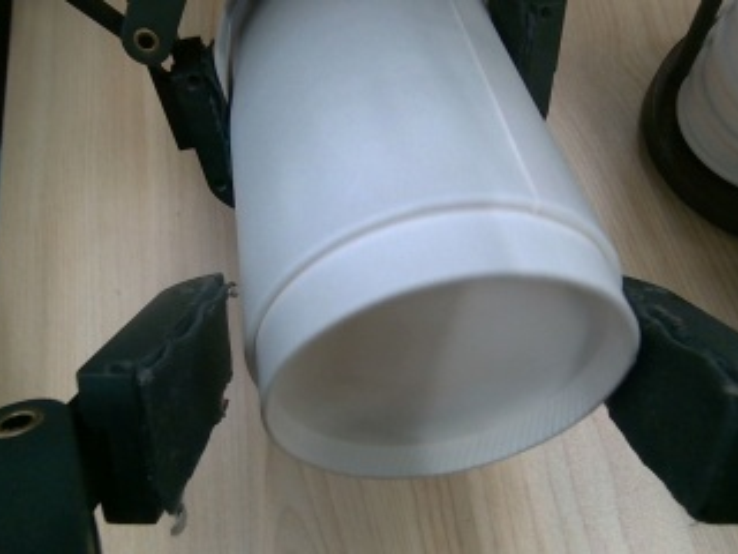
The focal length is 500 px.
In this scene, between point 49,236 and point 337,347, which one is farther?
point 49,236

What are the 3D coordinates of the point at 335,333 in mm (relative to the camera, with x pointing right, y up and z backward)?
(-4, -7, -64)

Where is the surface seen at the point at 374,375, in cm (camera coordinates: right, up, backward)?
(0.1, -1.4, -7.3)

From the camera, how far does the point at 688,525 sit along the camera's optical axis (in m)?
0.16

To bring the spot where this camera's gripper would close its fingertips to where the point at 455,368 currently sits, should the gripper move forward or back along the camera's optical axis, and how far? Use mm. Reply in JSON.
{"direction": "back", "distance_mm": 37}

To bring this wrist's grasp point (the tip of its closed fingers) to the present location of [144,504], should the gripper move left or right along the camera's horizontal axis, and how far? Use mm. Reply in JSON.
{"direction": "left", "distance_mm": 40}

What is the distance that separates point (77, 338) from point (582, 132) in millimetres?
232

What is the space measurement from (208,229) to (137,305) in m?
0.04

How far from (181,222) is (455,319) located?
186 mm

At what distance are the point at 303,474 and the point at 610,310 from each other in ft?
0.46

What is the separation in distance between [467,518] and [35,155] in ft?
0.85

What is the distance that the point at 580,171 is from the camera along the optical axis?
206mm

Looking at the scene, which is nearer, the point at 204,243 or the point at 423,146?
the point at 423,146

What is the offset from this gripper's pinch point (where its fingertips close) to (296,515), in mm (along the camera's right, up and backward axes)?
(-34, -76, -64)

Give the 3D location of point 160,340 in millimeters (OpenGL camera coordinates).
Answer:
(-30, -9, -71)

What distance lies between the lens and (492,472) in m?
0.17

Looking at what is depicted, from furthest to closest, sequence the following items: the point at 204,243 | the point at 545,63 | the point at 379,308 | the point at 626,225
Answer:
the point at 204,243
the point at 626,225
the point at 545,63
the point at 379,308

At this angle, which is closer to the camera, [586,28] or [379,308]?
[379,308]

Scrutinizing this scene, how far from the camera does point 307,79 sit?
9.7 centimetres

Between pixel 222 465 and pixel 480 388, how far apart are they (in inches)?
5.46

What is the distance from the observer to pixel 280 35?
108 millimetres

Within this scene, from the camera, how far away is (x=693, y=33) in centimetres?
18.1

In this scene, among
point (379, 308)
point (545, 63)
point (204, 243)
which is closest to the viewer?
point (379, 308)

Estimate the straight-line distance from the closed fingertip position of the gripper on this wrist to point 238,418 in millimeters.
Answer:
108

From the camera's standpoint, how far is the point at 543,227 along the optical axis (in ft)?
0.22

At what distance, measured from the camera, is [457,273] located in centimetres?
6.0

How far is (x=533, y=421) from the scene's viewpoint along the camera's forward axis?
8.4cm
